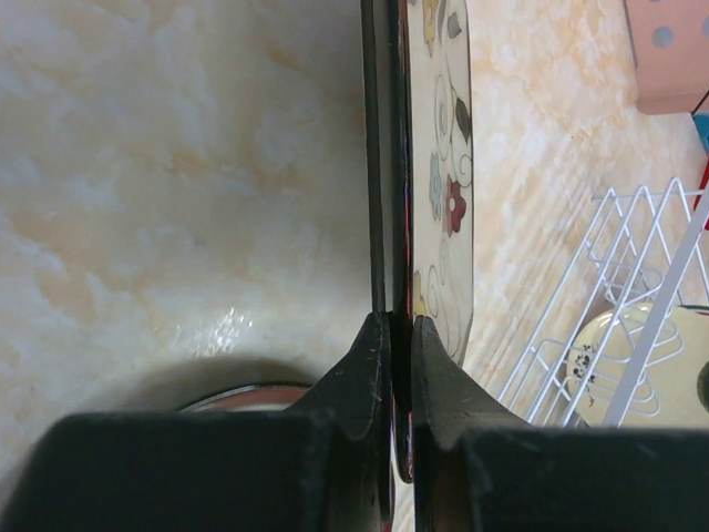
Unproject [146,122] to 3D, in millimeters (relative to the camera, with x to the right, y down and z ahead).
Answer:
(-88, -61, 212)

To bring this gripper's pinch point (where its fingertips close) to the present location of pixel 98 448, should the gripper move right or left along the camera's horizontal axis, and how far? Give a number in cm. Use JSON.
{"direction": "left", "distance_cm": 3.2}

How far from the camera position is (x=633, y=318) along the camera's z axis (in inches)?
17.52

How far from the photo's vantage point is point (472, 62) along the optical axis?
0.32 metres

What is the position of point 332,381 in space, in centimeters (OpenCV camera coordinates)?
(-0.4, 2.2, 9.2)

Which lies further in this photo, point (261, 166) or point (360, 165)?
point (360, 165)

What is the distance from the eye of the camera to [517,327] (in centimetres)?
39.7

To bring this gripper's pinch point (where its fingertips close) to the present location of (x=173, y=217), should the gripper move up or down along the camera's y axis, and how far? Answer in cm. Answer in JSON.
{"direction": "up", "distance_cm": 4.1}

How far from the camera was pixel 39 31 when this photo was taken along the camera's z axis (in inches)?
7.39

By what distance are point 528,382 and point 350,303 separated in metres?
0.22

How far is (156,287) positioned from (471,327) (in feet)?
0.74

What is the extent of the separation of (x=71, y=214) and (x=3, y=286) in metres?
0.04

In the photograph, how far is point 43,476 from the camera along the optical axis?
3.3cm

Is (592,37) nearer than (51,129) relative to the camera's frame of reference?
No

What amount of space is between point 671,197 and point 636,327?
0.23 meters

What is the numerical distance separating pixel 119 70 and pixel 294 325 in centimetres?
14.4

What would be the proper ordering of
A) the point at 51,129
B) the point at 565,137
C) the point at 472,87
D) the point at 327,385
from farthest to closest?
the point at 565,137 > the point at 472,87 > the point at 51,129 > the point at 327,385

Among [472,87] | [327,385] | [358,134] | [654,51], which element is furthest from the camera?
[654,51]

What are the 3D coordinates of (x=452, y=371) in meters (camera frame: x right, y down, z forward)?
(0.020, 0.021, 0.095)

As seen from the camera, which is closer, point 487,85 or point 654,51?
point 487,85

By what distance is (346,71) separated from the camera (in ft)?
0.87

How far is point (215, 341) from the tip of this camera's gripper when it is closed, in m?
0.13

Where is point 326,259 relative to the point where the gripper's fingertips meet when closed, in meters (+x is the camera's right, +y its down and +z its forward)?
(-0.030, -0.023, 0.126)

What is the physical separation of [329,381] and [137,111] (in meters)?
0.17

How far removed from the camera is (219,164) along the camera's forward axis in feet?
0.76

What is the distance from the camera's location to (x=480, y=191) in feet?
1.13

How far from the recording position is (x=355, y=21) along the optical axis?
263mm
